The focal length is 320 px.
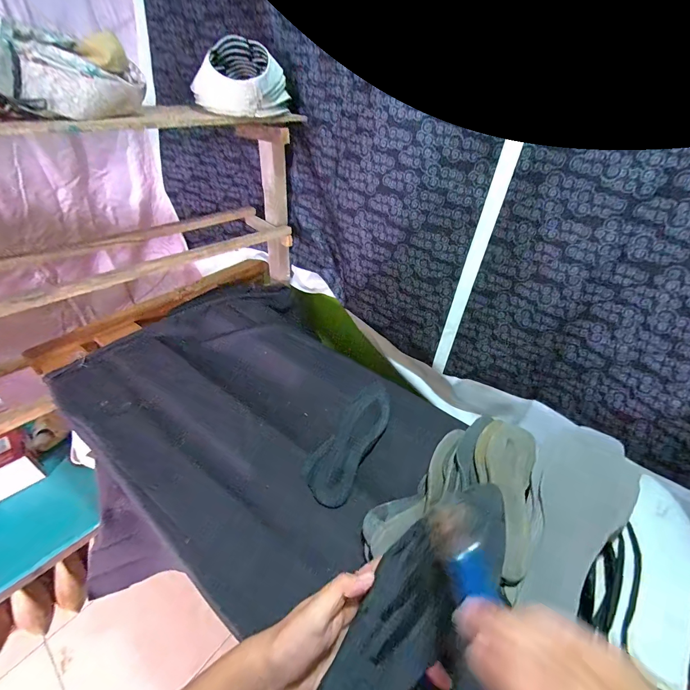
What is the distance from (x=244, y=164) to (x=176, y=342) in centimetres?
60.2

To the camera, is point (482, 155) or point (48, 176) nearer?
point (482, 155)

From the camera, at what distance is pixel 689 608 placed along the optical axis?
0.371 m

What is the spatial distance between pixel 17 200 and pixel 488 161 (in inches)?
47.18

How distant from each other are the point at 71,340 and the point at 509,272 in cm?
97.1

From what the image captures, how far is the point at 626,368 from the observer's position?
60.2cm

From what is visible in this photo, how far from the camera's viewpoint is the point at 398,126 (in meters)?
0.599

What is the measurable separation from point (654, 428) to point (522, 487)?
1.204 feet

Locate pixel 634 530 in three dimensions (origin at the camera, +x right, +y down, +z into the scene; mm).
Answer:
(385, 247, 428)

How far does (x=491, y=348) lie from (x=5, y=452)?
1.112m

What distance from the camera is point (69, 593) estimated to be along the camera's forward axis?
0.854 m

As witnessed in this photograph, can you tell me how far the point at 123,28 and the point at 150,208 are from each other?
484 mm

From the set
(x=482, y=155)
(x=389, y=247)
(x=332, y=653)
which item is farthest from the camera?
(x=389, y=247)

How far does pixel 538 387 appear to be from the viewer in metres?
0.724

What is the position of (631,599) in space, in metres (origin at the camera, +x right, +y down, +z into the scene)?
(0.334, 0.297, 0.375)

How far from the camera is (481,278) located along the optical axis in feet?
2.209

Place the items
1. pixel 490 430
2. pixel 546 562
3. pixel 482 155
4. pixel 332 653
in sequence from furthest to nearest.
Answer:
pixel 482 155
pixel 490 430
pixel 546 562
pixel 332 653

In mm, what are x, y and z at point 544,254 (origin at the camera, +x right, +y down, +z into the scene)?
(369, -168, 595)

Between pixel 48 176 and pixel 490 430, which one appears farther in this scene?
pixel 48 176

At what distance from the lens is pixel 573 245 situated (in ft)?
1.856

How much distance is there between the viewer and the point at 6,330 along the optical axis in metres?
0.872

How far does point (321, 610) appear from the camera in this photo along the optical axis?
244mm

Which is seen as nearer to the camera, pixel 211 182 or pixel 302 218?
pixel 302 218
